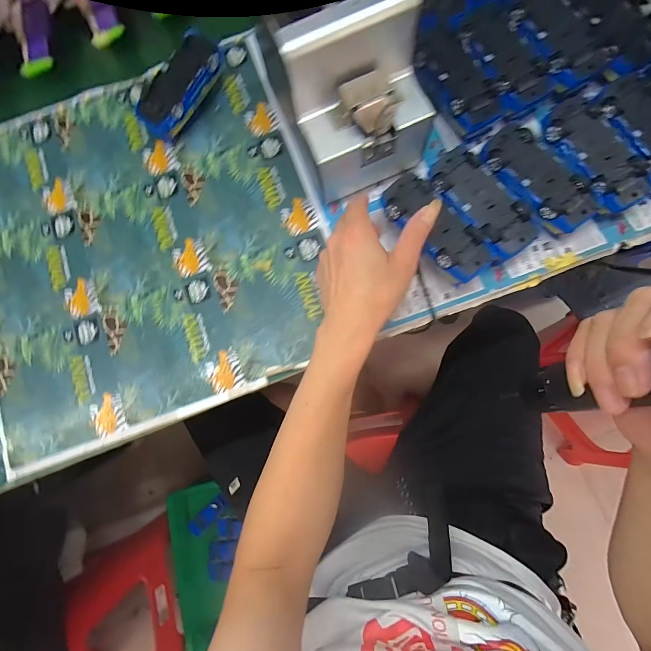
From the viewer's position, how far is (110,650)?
3.329 ft

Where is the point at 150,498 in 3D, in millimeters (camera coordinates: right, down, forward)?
(-577, 571, 1086)

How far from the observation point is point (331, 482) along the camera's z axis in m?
0.310

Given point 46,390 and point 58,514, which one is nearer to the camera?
point 46,390

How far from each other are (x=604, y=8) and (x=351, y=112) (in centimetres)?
33.1

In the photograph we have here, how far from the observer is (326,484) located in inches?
12.03

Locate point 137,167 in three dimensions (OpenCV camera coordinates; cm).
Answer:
(-24.2, -20.3, 42.3)

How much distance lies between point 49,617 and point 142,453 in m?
0.426

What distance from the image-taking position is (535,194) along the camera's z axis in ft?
1.119

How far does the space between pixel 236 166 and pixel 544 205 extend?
35.4 cm

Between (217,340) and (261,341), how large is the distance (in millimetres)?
52

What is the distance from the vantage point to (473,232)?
33.8 centimetres

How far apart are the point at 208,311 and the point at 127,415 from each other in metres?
0.148

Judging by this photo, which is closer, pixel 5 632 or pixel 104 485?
pixel 5 632

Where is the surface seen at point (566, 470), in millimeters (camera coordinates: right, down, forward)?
(347, 209, 473)

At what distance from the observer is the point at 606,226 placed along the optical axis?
367 millimetres

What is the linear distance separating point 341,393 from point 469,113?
33.4 cm

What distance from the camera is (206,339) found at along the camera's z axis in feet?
1.249

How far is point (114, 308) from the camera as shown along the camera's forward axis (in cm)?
39.5

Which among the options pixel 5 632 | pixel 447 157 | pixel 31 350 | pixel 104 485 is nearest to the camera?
pixel 447 157

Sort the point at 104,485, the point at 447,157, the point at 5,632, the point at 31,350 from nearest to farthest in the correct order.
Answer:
the point at 447,157, the point at 31,350, the point at 5,632, the point at 104,485

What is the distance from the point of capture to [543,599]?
1.239ft

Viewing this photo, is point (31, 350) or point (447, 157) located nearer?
point (447, 157)
